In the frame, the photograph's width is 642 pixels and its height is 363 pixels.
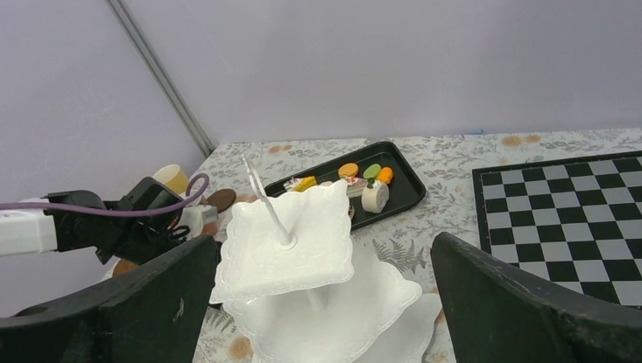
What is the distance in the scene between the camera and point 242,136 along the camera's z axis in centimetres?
116.3

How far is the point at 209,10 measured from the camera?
35.37 inches

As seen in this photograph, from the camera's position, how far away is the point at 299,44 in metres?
0.874

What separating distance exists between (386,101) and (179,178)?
21.41 inches

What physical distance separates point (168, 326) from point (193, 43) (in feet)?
3.294

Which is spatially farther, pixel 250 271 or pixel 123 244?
pixel 123 244

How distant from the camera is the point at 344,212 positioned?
40.9 cm

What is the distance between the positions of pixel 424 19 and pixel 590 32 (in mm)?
287

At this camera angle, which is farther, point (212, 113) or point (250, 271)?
point (212, 113)

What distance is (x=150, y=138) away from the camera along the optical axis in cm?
106.6

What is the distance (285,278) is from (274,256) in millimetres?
38

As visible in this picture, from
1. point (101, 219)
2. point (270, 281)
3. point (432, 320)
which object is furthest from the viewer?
point (432, 320)

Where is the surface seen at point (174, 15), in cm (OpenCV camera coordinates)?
(-36.0, -40.9, 94.1)

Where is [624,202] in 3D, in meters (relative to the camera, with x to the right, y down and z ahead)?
(0.476, 0.033, 0.581)

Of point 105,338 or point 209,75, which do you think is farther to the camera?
point 209,75

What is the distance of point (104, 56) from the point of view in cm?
95.0

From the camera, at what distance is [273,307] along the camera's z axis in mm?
501

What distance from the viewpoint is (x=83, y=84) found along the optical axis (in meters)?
0.905

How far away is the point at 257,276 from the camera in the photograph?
1.267 ft

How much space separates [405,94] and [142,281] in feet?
2.757

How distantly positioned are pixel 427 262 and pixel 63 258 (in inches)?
31.68

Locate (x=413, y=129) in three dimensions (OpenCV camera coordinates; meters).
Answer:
(0.226, -0.127, 0.923)

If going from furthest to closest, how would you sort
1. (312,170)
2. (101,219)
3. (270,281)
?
1. (312,170)
2. (101,219)
3. (270,281)
